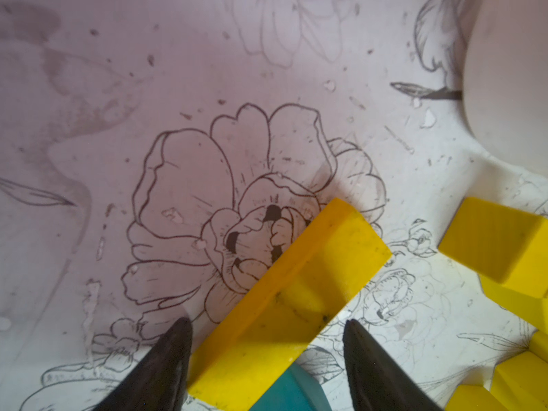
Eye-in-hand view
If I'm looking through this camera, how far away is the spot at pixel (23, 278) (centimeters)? 7.6
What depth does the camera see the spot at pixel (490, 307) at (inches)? 5.8
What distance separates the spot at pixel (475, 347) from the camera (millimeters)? 156
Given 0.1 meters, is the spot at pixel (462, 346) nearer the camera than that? No.
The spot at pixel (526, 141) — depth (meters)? 0.080
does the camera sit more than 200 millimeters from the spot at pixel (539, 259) No.
